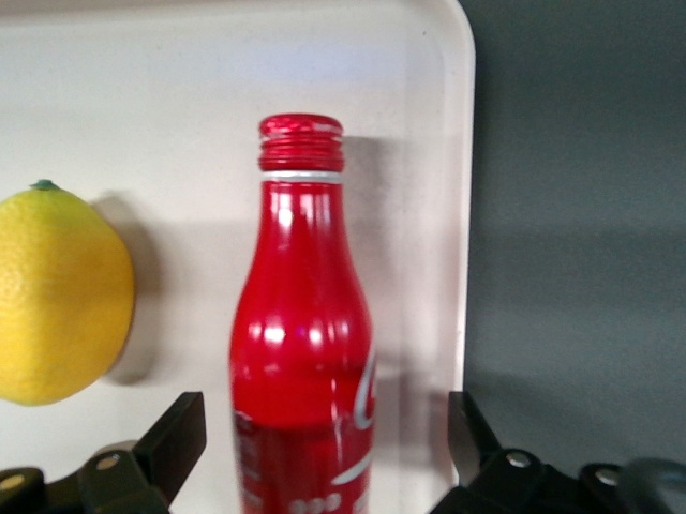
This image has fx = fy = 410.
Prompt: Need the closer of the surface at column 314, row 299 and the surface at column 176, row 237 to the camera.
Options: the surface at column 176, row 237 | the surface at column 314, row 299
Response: the surface at column 314, row 299

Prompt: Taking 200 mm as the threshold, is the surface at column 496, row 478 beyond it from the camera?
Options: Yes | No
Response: No

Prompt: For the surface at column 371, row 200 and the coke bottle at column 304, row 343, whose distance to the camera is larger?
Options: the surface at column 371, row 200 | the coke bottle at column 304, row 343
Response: the surface at column 371, row 200

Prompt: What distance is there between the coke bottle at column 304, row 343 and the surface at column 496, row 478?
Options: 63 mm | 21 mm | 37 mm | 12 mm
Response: 63 mm

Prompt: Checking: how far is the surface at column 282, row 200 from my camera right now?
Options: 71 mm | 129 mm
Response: 129 mm

